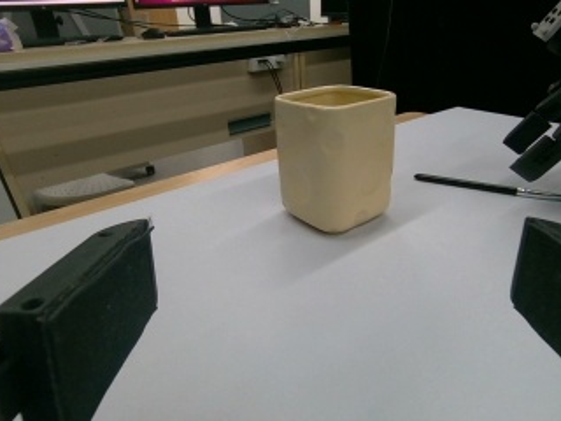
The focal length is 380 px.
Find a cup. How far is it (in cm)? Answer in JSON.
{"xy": [337, 158], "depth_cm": 28.9}
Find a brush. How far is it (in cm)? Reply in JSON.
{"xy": [495, 186], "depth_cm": 38.3}
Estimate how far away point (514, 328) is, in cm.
22.1
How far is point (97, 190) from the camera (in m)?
1.79
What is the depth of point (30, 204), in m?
1.31
